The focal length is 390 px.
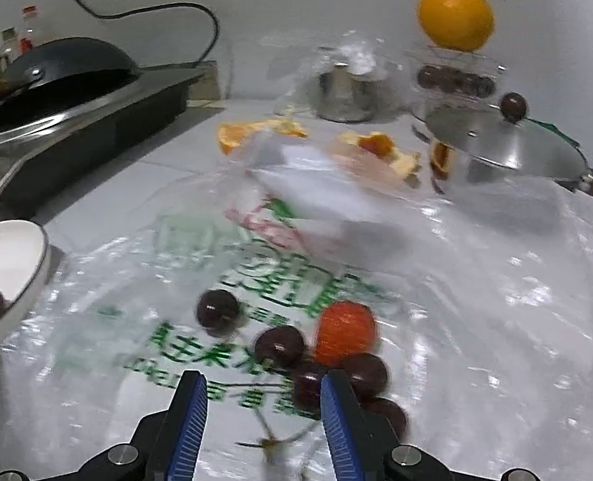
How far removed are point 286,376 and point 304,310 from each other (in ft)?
0.178

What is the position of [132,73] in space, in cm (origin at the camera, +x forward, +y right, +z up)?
(56.5, -26.2, 28.1)

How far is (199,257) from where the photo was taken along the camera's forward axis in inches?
10.57

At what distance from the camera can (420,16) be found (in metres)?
0.413

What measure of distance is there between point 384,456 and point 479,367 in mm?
126

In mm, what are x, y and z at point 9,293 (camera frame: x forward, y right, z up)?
(256, -233, -38)

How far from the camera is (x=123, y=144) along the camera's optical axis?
486 millimetres

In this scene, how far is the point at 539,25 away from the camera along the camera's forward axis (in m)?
0.447

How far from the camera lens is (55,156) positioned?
1.202 ft

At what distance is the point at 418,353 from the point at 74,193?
0.409 m

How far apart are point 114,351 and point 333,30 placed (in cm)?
56.7

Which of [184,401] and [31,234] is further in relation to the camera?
[31,234]

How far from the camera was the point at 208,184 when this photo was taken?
0.243 m

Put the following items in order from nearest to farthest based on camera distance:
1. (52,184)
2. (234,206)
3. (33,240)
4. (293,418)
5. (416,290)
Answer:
(293,418) → (416,290) → (234,206) → (33,240) → (52,184)

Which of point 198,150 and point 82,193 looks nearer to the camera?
point 82,193

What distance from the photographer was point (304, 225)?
233mm

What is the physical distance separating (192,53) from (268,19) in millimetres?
164

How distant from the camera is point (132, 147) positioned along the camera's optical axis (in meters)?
0.513

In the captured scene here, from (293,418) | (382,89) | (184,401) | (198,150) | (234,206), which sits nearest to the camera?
(184,401)

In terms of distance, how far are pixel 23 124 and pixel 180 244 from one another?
12.51 inches

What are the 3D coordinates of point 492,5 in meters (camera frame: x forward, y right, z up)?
(0.460, 0.298, 0.357)

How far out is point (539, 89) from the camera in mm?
503

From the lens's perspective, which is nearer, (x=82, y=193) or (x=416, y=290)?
(x=416, y=290)
